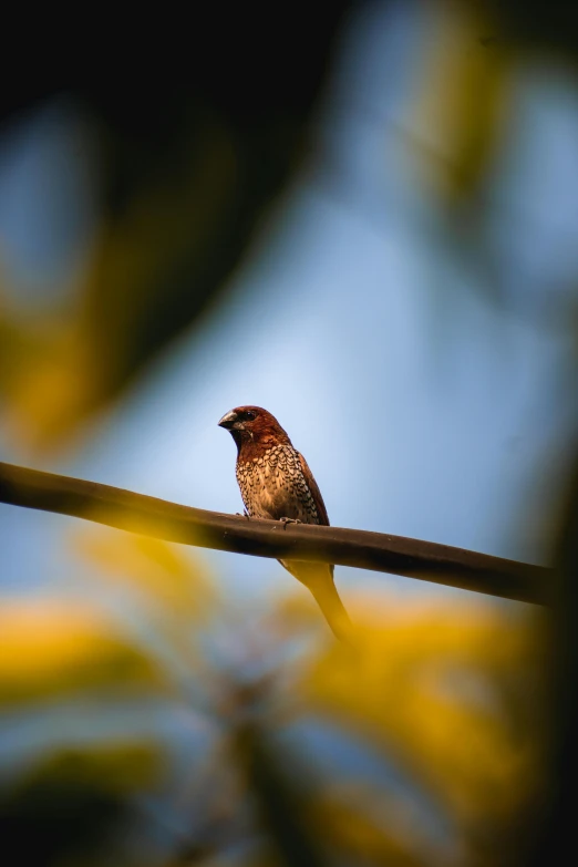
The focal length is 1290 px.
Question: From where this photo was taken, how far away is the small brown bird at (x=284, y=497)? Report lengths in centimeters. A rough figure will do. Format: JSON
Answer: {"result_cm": 54}

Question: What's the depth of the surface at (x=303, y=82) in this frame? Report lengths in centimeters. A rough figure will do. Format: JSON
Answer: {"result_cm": 22}

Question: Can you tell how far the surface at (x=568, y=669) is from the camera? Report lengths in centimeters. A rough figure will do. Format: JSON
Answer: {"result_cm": 22}

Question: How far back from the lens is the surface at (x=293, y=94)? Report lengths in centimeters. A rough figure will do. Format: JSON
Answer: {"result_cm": 22}

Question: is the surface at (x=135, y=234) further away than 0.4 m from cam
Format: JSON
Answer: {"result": false}

